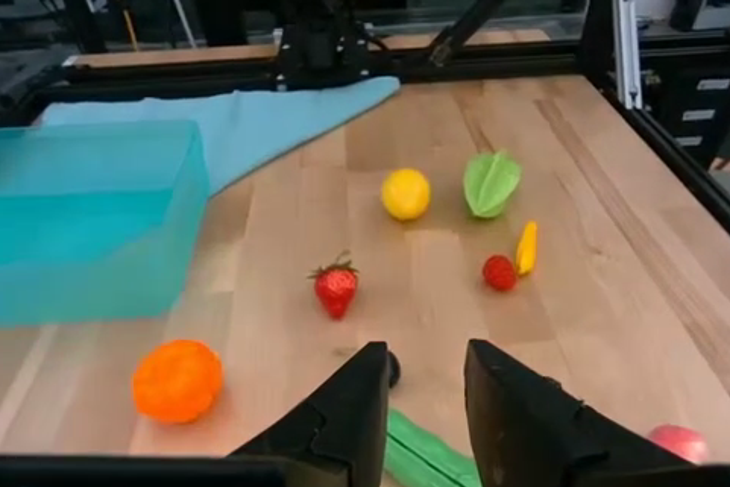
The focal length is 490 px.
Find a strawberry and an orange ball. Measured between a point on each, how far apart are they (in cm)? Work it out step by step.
Strawberry: at (337, 281), depth: about 35.0 cm
Orange ball: at (178, 377), depth: about 28.2 cm
Offset in the image plane: about 10.2 cm
Depth offset = 35.0 - 28.2 = 6.8 cm
Distance = sqrt(offset in the image plane^2 + depth offset^2) = sqrt(10.2^2 + 6.8^2) = 12.3 cm
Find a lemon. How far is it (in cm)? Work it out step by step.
Position in the image: (404, 184)
Edge pixels: (405, 169), (405, 219)
Span in pixels = 219 - 169 = 50 px
True span: about 4.3 cm
Distance from the camera = focal length * true span / span in pixels = 490 * 4.3 / 50 = 42.1 cm
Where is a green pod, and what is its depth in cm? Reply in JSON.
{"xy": [428, 468], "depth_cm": 25.1}
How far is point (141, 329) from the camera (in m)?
0.36
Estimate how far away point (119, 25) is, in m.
2.06
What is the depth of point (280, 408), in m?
0.31
